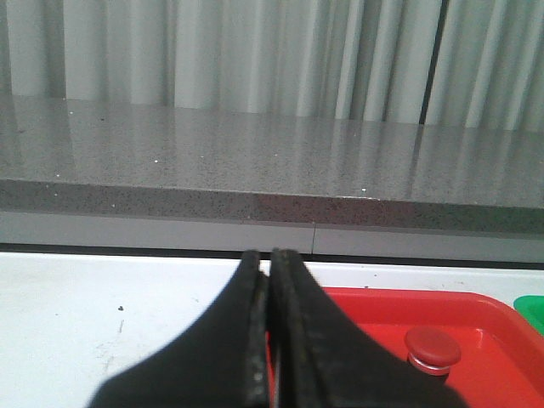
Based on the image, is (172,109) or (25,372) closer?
(25,372)

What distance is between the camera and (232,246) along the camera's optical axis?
55.7cm

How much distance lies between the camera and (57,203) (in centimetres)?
51.4

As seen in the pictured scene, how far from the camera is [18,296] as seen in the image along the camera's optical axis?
442 millimetres

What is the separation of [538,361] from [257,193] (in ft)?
1.081

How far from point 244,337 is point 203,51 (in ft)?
3.310

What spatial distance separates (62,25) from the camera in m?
1.004

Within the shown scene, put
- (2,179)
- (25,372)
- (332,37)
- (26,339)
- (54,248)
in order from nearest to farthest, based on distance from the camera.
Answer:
(25,372)
(26,339)
(2,179)
(54,248)
(332,37)

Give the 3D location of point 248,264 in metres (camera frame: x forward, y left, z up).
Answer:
(0.109, 0.006, -0.021)

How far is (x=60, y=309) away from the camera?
42.5 cm

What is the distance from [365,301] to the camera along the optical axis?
434mm

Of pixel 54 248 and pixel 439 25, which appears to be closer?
pixel 54 248

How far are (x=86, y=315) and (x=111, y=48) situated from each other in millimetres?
782

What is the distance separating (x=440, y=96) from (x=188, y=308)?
33.37 inches

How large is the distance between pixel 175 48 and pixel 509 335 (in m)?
0.902

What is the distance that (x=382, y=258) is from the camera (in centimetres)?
57.9

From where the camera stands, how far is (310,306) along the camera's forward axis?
3.35 inches

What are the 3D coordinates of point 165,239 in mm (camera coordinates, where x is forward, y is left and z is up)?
(546, 140, -71)

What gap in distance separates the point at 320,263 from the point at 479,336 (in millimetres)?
206

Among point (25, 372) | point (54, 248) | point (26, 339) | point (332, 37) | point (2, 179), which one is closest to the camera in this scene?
point (25, 372)

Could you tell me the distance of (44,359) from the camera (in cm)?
35.9

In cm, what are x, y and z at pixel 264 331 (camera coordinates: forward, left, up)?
(8.5, 0.2, -3.0)

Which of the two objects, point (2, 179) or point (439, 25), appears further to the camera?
point (439, 25)
